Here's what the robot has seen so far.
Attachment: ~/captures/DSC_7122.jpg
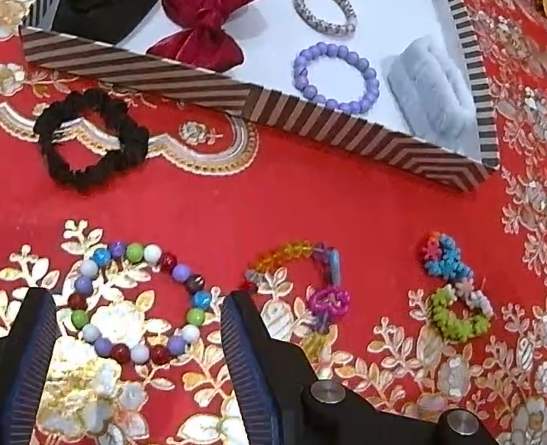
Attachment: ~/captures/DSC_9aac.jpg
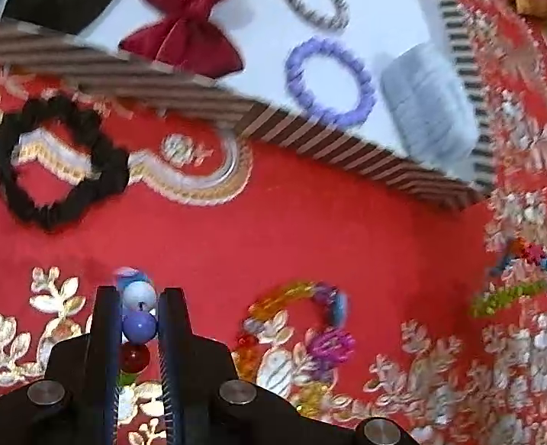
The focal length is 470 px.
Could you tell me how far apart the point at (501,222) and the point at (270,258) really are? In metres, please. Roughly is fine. Straight line: 0.22 m.
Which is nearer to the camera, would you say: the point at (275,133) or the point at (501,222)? Looks like the point at (275,133).
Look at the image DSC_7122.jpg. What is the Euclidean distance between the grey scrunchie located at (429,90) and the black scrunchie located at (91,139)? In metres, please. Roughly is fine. Just about 0.23 m.
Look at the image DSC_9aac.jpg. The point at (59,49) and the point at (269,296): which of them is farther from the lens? I'd go with the point at (269,296).
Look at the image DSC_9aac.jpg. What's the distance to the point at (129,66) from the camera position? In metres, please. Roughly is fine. Roughly 0.20 m from the viewpoint.
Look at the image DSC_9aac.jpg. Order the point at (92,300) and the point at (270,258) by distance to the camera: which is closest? The point at (92,300) is nearer the lens.
